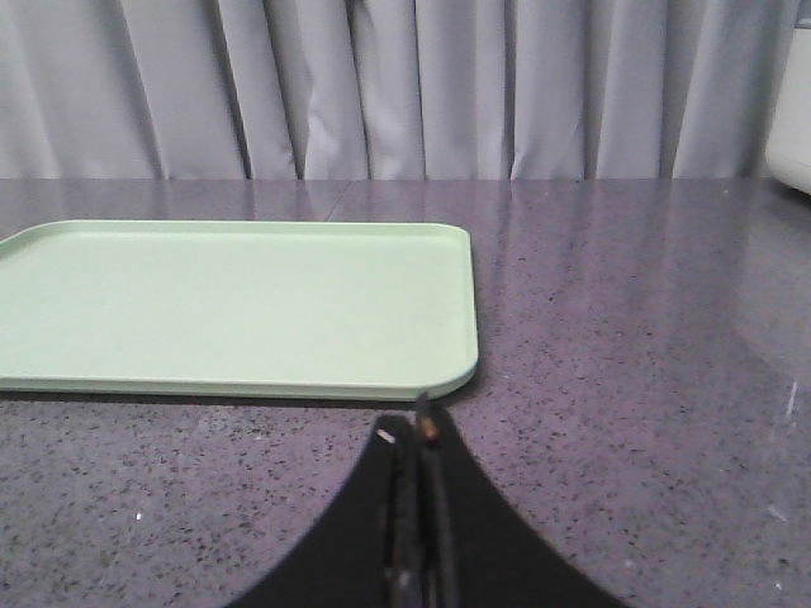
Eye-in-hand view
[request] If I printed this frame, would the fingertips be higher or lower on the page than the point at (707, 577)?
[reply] higher
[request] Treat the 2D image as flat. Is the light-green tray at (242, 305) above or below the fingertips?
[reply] above
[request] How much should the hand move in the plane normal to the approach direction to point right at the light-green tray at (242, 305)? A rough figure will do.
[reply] left by 11 cm and down by 8 cm
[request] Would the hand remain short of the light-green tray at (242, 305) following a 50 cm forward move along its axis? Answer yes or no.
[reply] no
